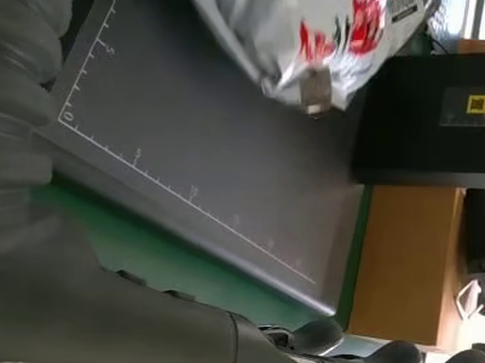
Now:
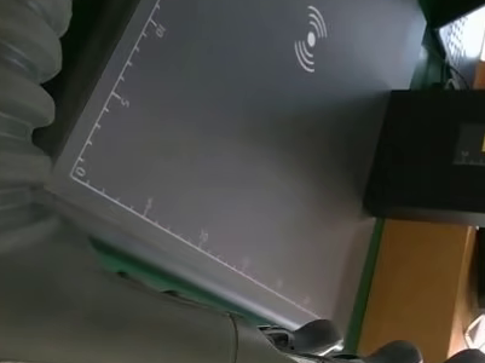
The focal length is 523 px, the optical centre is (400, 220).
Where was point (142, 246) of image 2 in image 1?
[132, 196]
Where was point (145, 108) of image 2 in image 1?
[130, 57]
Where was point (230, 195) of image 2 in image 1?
[218, 151]
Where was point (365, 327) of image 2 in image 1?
[356, 296]
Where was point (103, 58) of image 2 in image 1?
[86, 4]
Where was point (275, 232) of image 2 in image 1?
[264, 192]
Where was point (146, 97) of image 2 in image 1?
[131, 46]
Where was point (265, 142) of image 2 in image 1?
[251, 100]
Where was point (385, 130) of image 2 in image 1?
[369, 96]
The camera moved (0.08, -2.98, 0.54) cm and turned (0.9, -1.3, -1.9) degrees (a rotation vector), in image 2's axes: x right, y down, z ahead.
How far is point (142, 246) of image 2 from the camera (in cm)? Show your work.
Match in image 1: (132, 196)
Lens distortion: small
With the camera's turn undone = (132, 196) rotated by (-0.9, 1.3, 1.9) degrees = (148, 196)
Parallax in y = 196 - 246 = -50 px
Pixels from centre = 196 - 220 = -24 px
Depth = (focal length * move down - pixels from centre * move ahead) / parallax = (523 * (-2.98) - (-24) * 0.54) / (-50) = (-1558.54 - (-12.96)) / (-50) = -1545.58 / (-50) = 30.9 cm
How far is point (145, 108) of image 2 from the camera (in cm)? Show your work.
Match in image 1: (130, 57)
Lens distortion: small
With the camera's turn undone = (130, 57) rotated by (-0.9, 1.3, 1.9) degrees = (151, 59)
Parallax in y = 59 - 108 = -49 px
Pixels from centre = 59 - 220 = -161 px
Depth = (focal length * move down - pixels from centre * move ahead) / parallax = (523 * (-2.98) - (-161) * 0.54) / (-49) = (-1558.54 - (-86.94)) / (-49) = -1471.6 / (-49) = 30.0 cm
